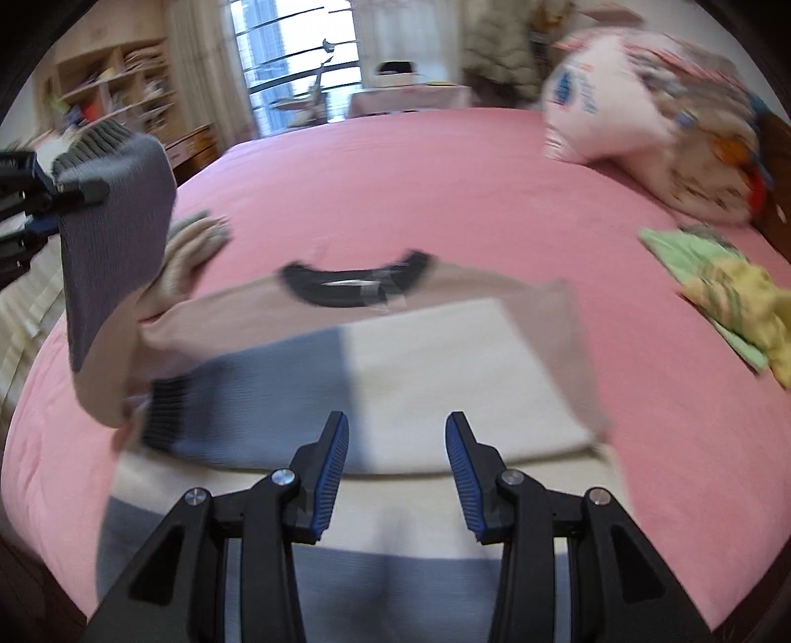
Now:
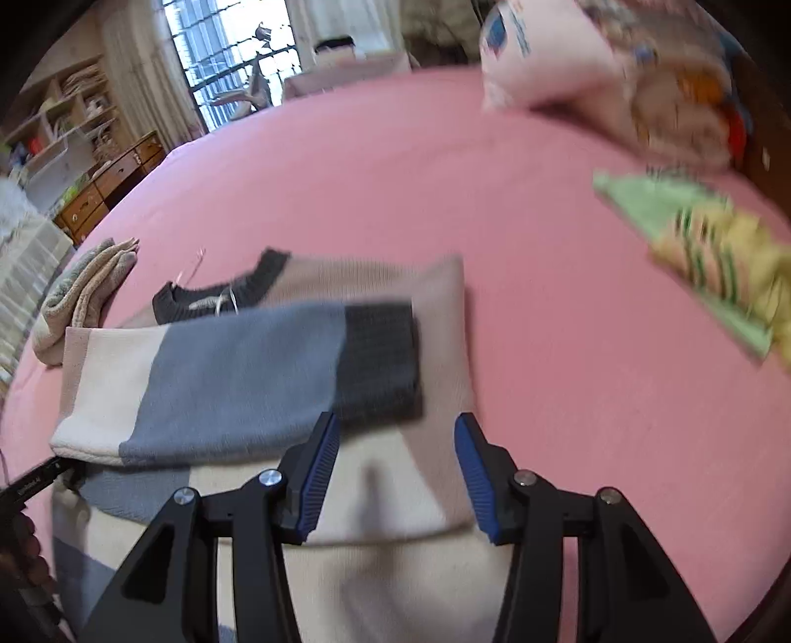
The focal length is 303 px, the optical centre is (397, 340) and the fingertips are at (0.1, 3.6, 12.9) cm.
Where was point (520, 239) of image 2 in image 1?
[595, 271]
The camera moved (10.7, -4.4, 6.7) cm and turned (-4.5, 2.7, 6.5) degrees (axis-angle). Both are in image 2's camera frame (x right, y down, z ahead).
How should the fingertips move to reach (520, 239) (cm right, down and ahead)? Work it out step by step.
Match in image 1: (595, 271)
Lens distortion: too large to triangulate
Depth by eye ~ 24.9 cm
Right of the camera ~ 11.2 cm
Down from the camera ~ -9.3 cm
Offset = (right, down, depth) - fingertips = (11.2, -9.3, 24.9) - (0.1, 3.6, 12.9) = (11.1, -12.9, 12.0) cm
Between the fingers? no
